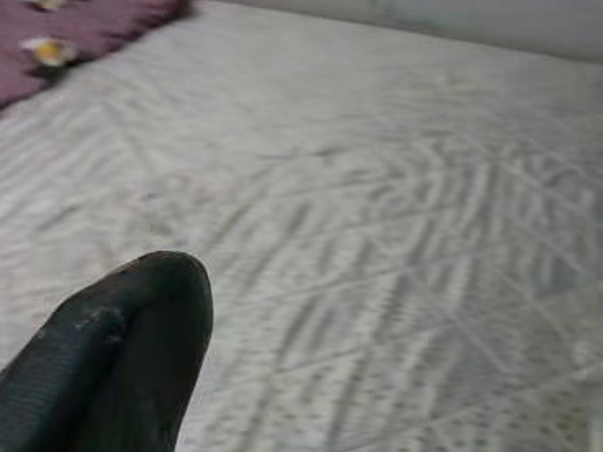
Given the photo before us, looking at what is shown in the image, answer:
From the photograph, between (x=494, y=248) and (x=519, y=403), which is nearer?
(x=519, y=403)

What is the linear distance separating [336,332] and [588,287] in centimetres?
28.9

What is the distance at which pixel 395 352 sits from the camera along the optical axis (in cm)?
61.4

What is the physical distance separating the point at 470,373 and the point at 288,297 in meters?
0.196

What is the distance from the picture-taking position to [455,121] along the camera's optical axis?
1.053m

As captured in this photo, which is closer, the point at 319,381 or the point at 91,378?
the point at 91,378

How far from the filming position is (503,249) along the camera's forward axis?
75.7 centimetres

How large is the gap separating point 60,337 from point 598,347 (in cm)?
64.5

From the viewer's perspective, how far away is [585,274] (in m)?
0.721

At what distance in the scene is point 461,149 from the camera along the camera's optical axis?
973 millimetres

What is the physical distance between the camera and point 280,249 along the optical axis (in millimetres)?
748

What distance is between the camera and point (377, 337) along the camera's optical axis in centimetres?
62.9

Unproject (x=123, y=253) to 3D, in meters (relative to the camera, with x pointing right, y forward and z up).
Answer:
(-0.188, 0.740, -0.030)

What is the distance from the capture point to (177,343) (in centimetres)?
9.1

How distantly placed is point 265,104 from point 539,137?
1.421 ft

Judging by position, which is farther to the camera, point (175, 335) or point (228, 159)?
point (228, 159)

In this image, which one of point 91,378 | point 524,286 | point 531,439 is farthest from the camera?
point 524,286

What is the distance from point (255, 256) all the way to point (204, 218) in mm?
97

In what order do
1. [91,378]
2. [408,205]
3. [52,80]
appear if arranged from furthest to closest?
1. [52,80]
2. [408,205]
3. [91,378]

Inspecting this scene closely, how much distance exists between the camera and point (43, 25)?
1.274m

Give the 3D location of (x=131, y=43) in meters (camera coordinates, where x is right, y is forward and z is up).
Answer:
(-0.313, 1.301, 0.338)

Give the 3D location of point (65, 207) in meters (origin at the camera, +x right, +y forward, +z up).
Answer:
(-0.274, 0.822, 0.021)

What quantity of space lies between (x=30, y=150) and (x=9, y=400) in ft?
3.085
